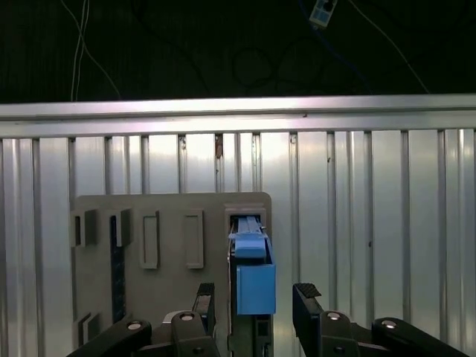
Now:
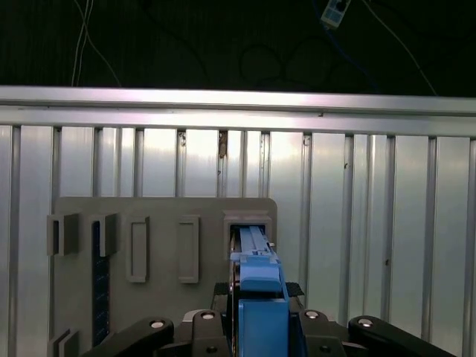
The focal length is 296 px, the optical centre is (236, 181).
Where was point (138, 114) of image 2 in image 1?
[143, 123]
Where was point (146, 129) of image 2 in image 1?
[150, 136]
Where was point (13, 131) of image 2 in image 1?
[32, 143]
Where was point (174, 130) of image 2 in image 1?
[175, 135]
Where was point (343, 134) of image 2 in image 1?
[325, 132]
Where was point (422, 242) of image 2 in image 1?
[400, 224]
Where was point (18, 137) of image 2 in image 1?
[37, 148]
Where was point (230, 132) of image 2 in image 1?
[224, 134]
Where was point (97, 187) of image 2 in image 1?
[110, 187]
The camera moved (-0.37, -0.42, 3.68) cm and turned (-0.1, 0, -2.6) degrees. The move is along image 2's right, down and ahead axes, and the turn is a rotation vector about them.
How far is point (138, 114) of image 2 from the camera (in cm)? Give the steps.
Match in image 1: (143, 123)
Lens distortion: small
With the camera's turn undone = (143, 123) rotated by (0.1, 0, 2.6) degrees = (146, 118)
Shift in x = 146 - 138 = 8 px, too small to triangulate
Depth by eye: about 28.4 cm
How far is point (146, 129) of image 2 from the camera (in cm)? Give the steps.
Match in image 1: (150, 136)
Lens distortion: small
With the camera's turn undone = (150, 136) rotated by (0.1, 0, 2.6) degrees = (152, 132)
Shift in x = 152 - 146 = 6 px, too small to triangulate
Depth by eye: about 28.3 cm
